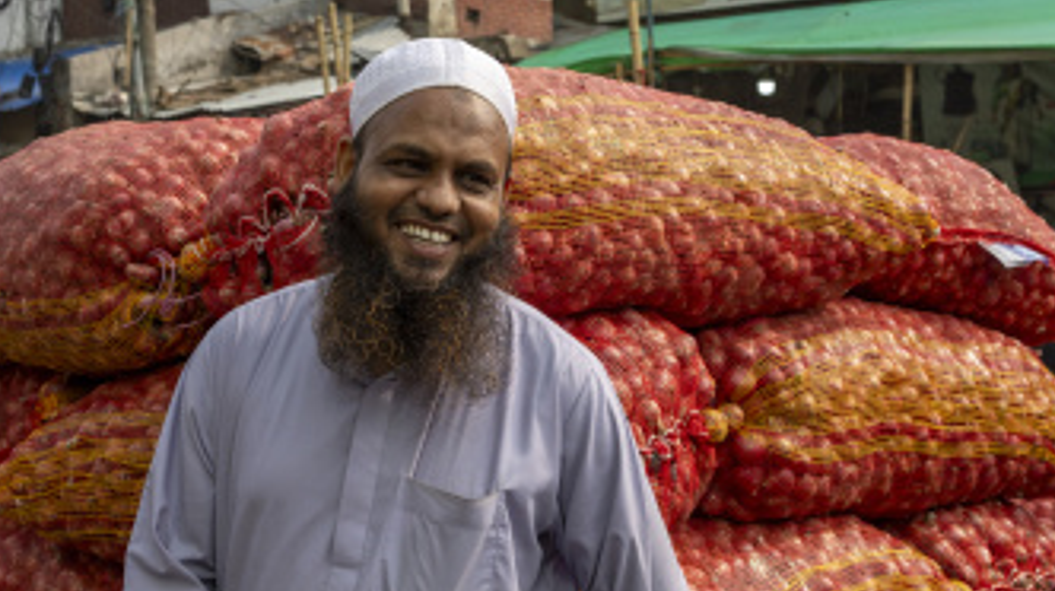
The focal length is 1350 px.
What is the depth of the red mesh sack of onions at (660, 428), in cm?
237.3
